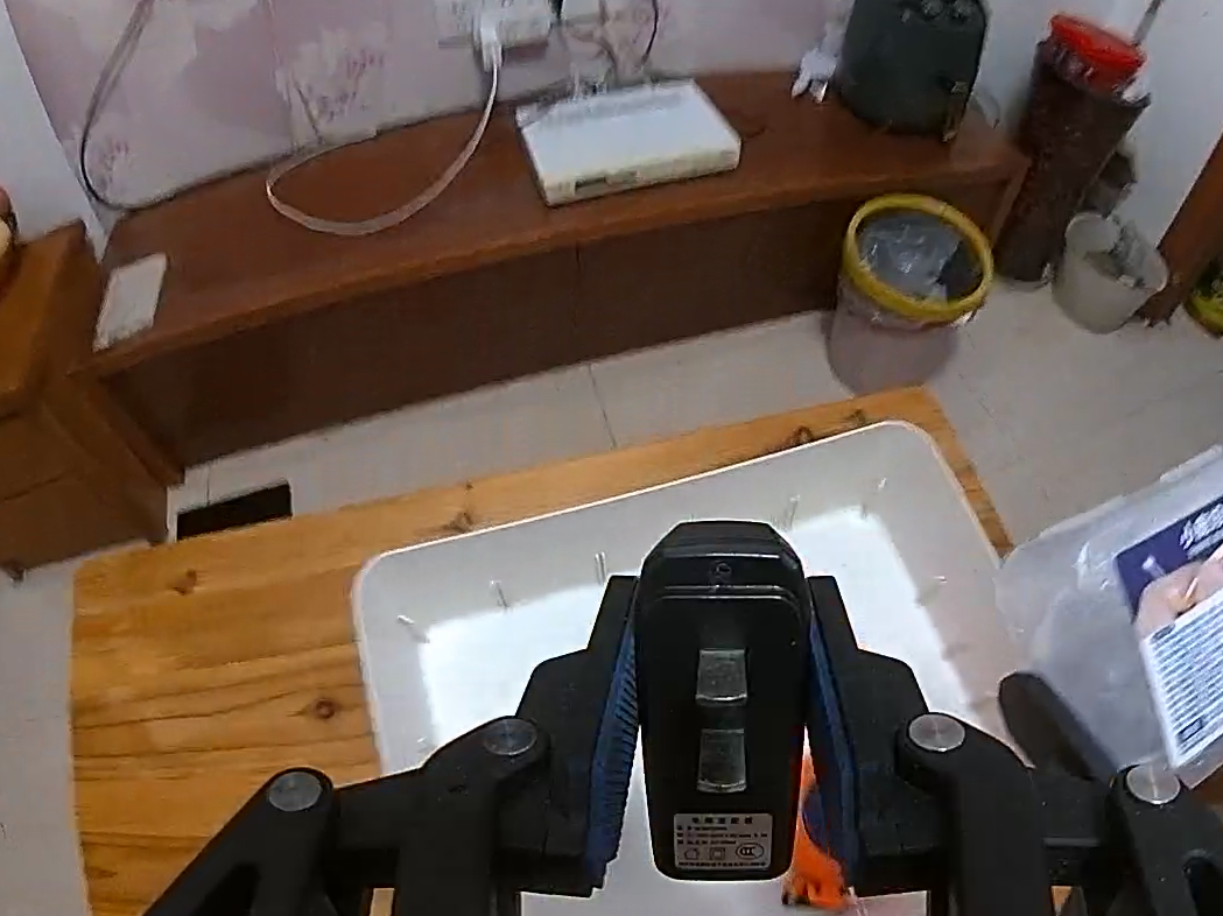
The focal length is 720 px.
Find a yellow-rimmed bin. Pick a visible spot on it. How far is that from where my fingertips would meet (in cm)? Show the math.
Where the fingertips would meet: pixel (715, 604), depth ≈ 13.1 cm
Yellow-rimmed bin: pixel (908, 288), depth ≈ 115.7 cm
Forward = object depth - fingertip depth = 115.7 - 13.1 = 102.6 cm
Right of the fingertips ≈ 32.1 cm
Down from the fingertips ≈ -25.0 cm
Total distance = √(forward² + right² + down²) = √(102.6² + 32.1² + (-25.0)²) = 110.4 cm
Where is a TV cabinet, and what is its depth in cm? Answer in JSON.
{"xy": [507, 266], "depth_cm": 103.6}
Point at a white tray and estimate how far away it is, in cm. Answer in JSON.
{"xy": [437, 591], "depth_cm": 34.9}
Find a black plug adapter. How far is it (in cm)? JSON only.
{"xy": [716, 707], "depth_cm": 10.1}
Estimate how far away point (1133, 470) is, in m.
1.30
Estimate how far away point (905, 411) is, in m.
0.50
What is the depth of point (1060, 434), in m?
1.33
